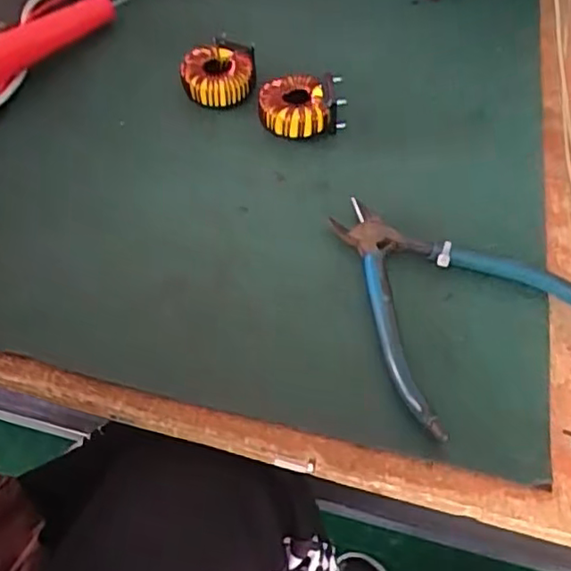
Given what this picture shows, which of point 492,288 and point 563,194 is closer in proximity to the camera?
point 492,288

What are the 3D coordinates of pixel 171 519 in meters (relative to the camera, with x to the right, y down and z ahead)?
(-0.055, 0.114, 0.296)

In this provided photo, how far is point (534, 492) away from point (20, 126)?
1.197ft

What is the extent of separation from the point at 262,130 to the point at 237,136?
1.7 cm

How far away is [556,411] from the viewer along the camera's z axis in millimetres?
295

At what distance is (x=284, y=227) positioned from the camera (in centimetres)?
35.3

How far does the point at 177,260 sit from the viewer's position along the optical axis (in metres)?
0.352

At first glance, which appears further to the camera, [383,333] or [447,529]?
[447,529]

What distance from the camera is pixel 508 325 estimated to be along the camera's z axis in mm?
323

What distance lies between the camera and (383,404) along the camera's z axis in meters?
0.300

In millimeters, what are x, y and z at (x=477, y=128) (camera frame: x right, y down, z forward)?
(133, -109, 419)

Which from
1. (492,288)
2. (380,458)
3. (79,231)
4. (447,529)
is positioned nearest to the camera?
(380,458)

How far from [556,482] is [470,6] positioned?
0.329 metres

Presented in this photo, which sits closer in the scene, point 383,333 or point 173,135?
point 383,333

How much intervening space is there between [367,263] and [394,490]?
0.117m

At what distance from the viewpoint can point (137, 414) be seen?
0.952 feet

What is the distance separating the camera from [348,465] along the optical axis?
277 millimetres

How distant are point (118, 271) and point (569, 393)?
0.251 meters

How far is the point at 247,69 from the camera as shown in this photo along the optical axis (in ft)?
1.303

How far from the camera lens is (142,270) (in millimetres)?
350

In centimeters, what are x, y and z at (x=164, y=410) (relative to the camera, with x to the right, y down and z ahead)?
(-5.8, 6.0, 28.9)

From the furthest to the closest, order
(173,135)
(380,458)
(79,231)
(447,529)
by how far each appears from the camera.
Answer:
(447,529) > (173,135) > (79,231) > (380,458)

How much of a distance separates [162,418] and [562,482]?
0.609 ft
